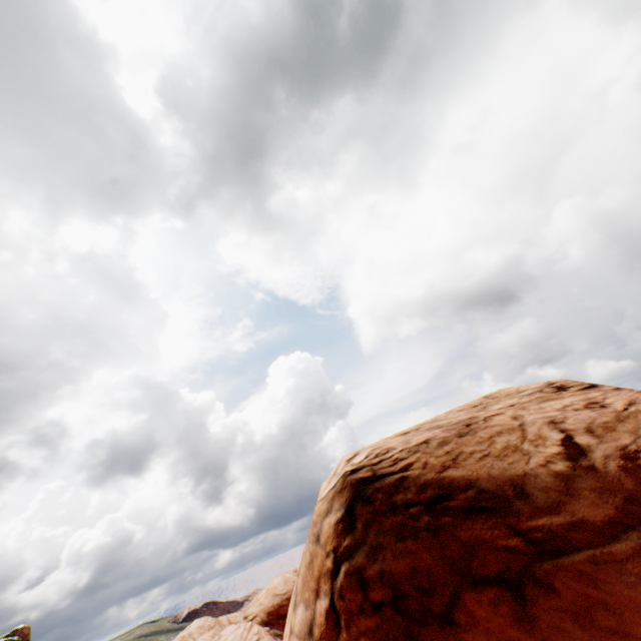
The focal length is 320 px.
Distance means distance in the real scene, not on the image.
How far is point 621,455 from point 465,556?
10.3 feet

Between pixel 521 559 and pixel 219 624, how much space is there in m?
33.4

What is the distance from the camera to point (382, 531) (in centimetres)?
481

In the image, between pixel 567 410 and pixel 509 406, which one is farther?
pixel 509 406

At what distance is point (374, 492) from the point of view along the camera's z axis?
17.2ft

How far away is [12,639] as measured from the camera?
74.8 metres

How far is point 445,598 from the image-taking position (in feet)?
13.2

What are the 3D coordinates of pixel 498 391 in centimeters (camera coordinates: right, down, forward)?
(670, 266, 1208)

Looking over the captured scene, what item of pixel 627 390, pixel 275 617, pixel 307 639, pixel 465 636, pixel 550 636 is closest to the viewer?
pixel 550 636

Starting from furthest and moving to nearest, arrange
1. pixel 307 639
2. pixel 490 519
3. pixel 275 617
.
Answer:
1. pixel 275 617
2. pixel 307 639
3. pixel 490 519

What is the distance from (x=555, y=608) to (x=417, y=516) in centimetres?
170

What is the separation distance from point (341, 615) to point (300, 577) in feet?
5.12

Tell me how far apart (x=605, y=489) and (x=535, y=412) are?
305 centimetres

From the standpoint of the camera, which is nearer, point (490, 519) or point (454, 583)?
point (454, 583)

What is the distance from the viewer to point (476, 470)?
17.2 ft

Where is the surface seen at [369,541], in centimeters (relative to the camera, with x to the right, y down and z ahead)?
(73, 330, 479)

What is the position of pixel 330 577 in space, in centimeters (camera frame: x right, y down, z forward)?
(14, 391, 488)

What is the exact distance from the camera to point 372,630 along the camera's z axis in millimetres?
4172

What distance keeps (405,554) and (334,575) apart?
3.84 feet

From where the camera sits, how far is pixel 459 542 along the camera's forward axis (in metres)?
4.33

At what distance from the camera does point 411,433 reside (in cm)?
820

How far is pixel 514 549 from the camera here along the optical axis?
13.4ft

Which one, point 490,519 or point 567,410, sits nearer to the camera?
point 490,519
